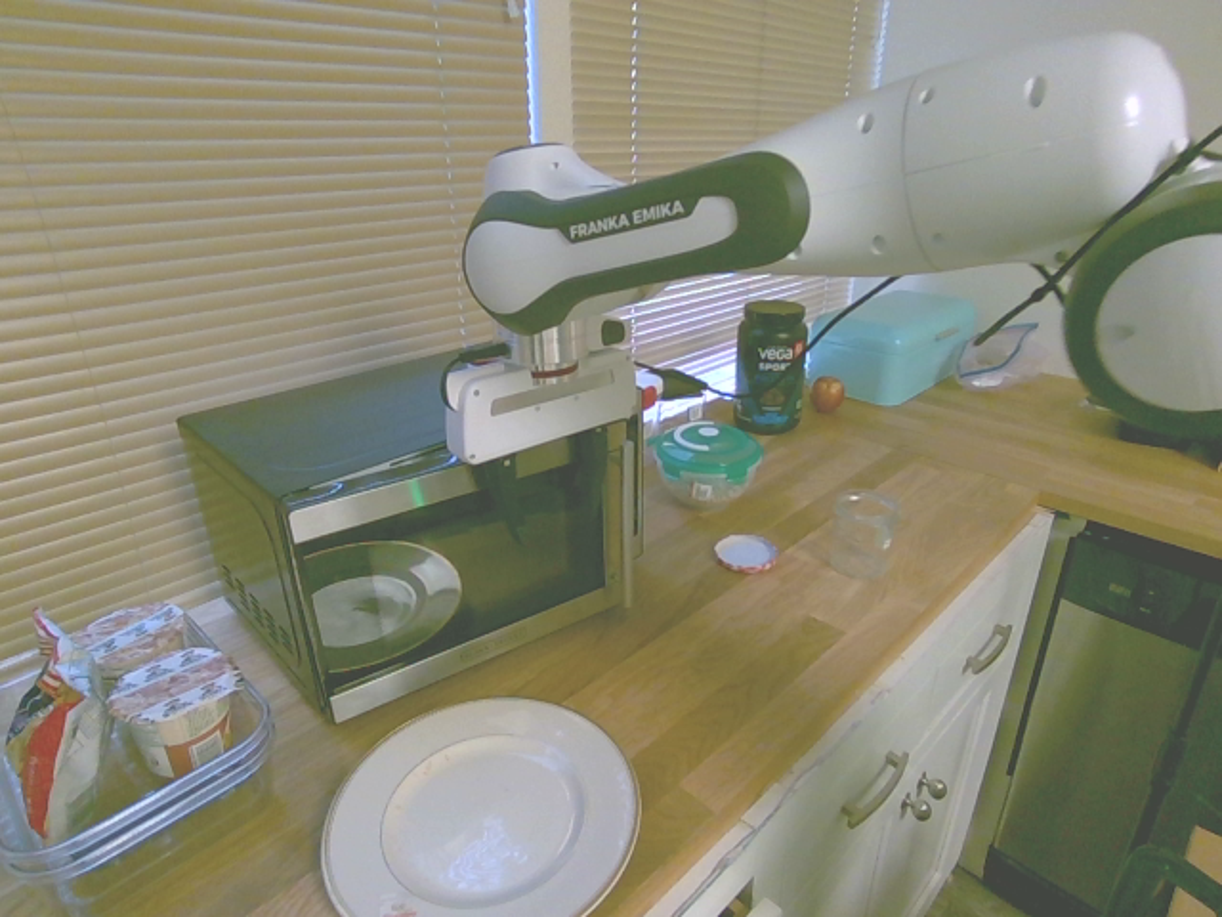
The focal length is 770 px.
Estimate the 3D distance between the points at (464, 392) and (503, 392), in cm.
3.8
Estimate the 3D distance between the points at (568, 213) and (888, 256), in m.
0.197
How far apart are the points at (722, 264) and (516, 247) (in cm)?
14.5
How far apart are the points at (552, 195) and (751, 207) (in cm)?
16.5
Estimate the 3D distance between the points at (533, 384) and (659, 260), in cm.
25.3
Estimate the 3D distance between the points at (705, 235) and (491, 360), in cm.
27.8
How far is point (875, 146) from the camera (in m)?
0.408
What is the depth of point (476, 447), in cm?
66.4
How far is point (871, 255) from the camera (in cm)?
43.6
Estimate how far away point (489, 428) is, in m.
0.668
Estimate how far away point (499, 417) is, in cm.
67.2
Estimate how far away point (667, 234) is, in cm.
45.6
